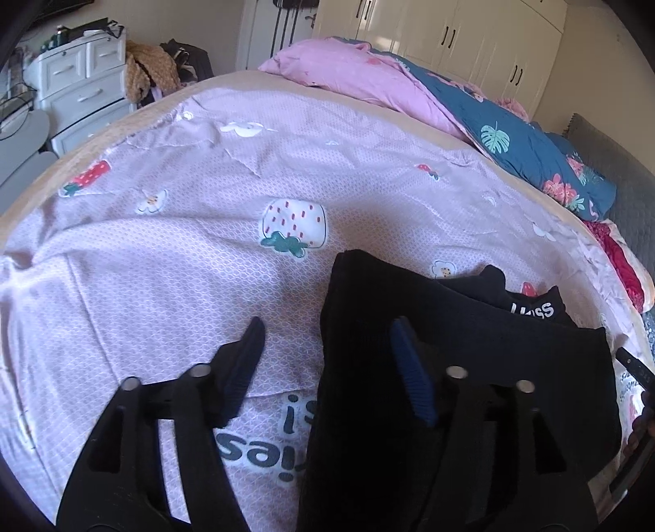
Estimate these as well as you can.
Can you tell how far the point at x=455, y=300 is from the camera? 174 millimetres.
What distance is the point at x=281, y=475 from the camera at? 99 millimetres.
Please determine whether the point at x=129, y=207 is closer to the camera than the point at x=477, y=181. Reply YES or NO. YES.
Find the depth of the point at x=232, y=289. 163 millimetres.
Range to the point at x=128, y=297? 137 millimetres.
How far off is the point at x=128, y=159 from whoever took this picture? 235 millimetres.
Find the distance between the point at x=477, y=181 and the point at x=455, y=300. 383 millimetres.
